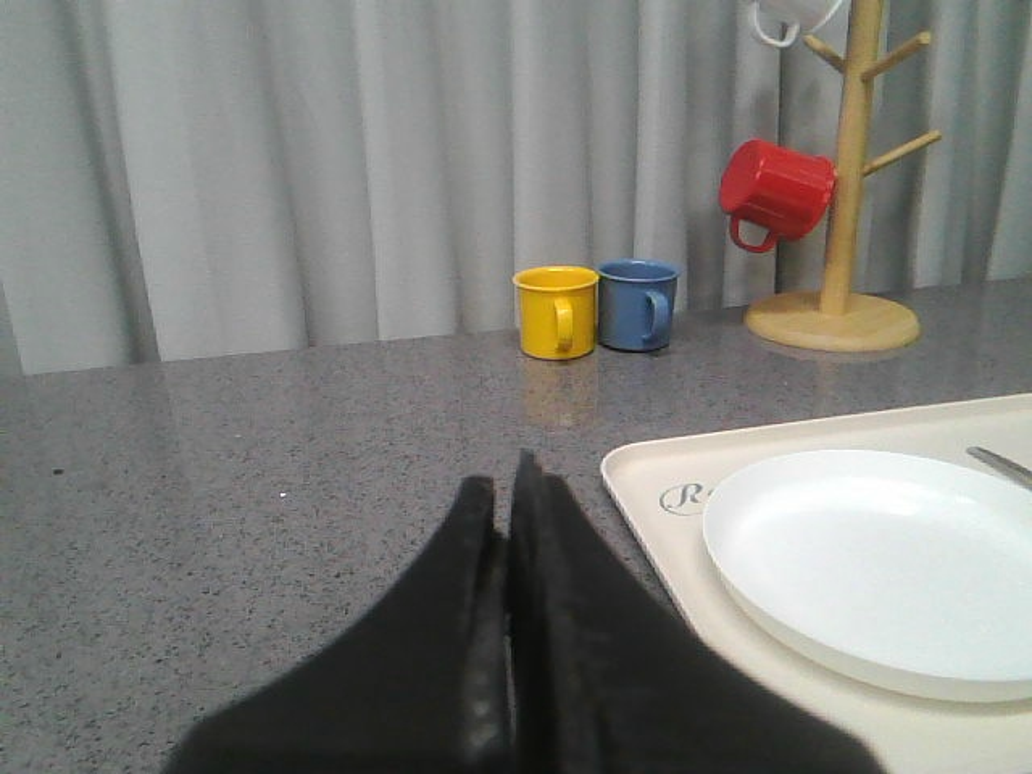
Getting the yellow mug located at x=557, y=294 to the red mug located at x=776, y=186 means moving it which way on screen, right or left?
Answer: Right
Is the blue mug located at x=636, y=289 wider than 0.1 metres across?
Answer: No
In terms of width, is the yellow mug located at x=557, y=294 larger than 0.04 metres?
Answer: Yes
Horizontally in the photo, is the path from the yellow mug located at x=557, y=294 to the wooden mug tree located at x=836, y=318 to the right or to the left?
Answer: Right
